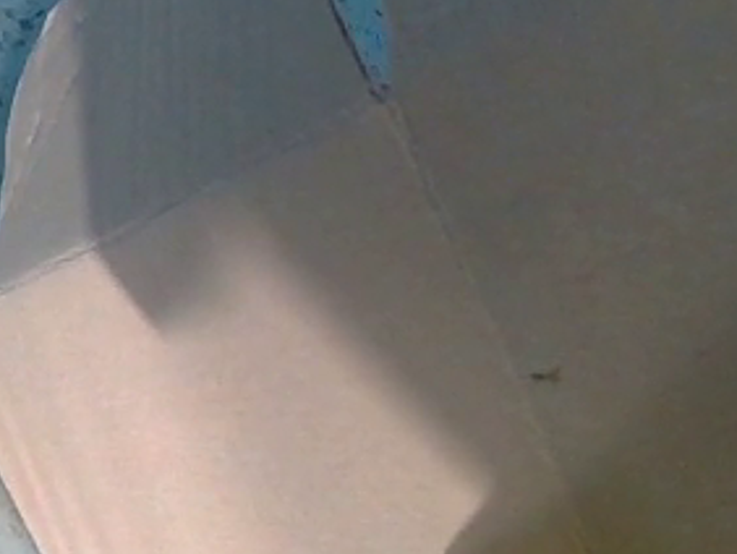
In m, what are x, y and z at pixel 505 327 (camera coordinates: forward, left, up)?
(0.074, -0.010, -0.004)

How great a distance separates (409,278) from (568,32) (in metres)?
0.022

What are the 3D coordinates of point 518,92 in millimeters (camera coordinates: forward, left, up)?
(67, -9, 12)

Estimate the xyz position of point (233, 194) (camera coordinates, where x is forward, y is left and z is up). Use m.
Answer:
(0.097, 0.013, 0.008)

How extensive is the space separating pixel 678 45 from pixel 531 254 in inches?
0.62

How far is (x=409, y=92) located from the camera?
2.83 inches

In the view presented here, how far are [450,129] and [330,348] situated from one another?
2.6 cm

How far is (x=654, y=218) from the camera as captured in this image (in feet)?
0.213

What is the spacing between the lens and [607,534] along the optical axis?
75mm

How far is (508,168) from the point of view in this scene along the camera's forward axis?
6.9cm

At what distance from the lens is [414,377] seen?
83mm

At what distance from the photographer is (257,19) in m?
0.090

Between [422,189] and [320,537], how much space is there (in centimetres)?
4.7

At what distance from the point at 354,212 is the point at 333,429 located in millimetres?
24

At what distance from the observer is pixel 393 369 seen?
8.4cm

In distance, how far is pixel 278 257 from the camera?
89 millimetres

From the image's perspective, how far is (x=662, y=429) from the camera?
2.72 inches
